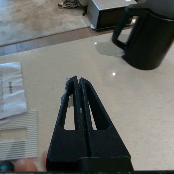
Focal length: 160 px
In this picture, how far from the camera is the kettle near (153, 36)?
roughly 45.6 cm
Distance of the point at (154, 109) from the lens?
roughly 47.4 cm
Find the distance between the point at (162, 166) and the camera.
roughly 39.1 cm
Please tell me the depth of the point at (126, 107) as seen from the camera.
roughly 46.6 cm
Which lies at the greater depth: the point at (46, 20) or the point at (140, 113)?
the point at (46, 20)
